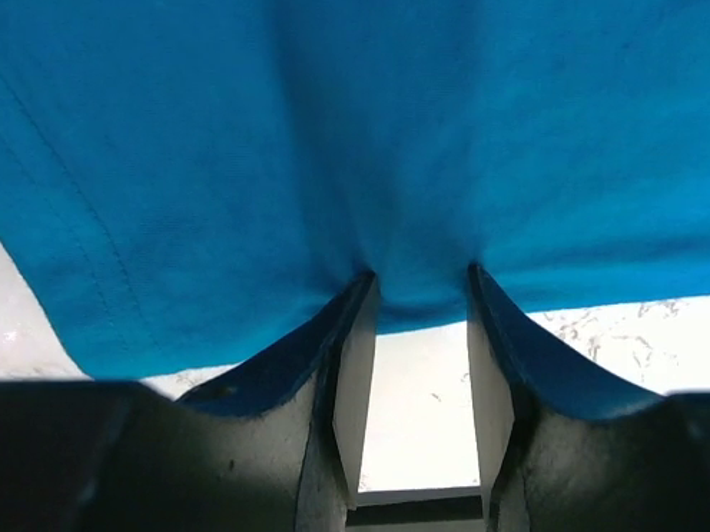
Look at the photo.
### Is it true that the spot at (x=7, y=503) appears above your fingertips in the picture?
No.

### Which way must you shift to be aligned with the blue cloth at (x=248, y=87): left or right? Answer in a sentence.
In the photo, the blue cloth at (x=248, y=87) is found to the left of the gripper.

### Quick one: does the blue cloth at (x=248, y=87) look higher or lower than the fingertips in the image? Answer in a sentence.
The blue cloth at (x=248, y=87) is higher in the image.

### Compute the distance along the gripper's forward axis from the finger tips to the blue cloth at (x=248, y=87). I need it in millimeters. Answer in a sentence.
Along where the gripper points, the separation between its tips and the blue cloth at (x=248, y=87) is 6 mm.

